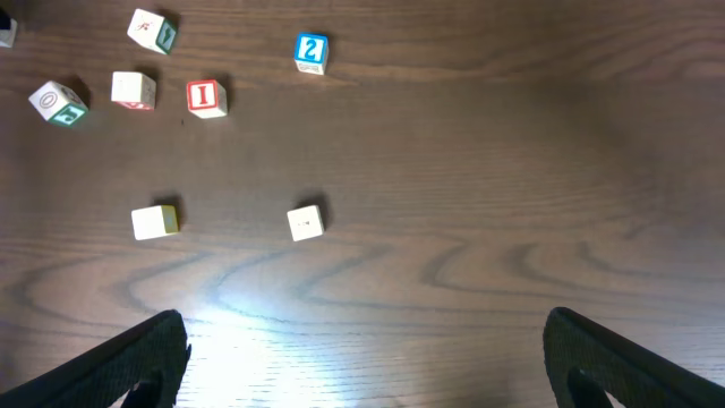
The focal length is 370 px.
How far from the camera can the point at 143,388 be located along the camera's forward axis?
0.276 ft

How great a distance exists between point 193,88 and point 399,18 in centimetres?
23.4

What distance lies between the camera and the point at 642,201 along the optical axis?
0.404m

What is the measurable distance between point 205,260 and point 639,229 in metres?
0.477

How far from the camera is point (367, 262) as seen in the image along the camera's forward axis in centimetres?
39.9

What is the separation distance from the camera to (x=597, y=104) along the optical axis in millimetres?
407

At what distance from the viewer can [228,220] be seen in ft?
1.310

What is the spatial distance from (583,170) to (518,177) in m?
0.074

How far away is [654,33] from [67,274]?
2.306 feet

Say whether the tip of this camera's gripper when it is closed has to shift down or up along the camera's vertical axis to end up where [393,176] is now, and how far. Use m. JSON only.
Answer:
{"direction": "up", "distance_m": 0.063}

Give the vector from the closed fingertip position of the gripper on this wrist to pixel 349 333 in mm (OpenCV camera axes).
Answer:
(-10, 107, 302)

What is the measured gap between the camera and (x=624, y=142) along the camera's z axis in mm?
406

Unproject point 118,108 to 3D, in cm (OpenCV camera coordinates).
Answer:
(-26.5, -10.4, 40.2)

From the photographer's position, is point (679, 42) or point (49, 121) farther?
point (679, 42)

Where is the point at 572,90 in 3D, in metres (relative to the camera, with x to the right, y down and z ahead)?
(0.238, -0.125, 0.407)

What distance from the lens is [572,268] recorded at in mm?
401

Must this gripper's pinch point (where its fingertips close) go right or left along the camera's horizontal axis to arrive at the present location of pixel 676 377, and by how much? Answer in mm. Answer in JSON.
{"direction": "right", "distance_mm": 53}

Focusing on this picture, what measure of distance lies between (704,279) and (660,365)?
47.6 cm

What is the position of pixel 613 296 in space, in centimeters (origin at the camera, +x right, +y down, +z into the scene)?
(27.9, 10.3, 40.0)

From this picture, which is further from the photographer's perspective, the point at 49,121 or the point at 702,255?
the point at 702,255

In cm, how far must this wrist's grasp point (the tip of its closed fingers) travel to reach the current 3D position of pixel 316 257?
30.9

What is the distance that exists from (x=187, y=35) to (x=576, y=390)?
0.463 metres

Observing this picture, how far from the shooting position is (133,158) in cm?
40.1

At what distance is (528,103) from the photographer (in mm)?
406
